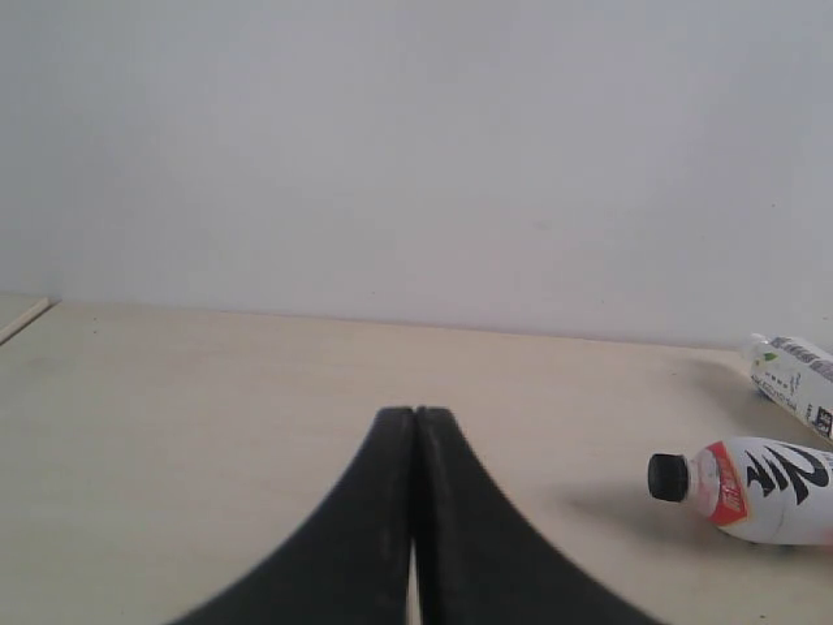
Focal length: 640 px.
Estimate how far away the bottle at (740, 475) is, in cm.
39.4
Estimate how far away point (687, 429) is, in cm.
56.5
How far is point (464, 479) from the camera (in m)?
0.089
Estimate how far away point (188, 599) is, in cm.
36.6
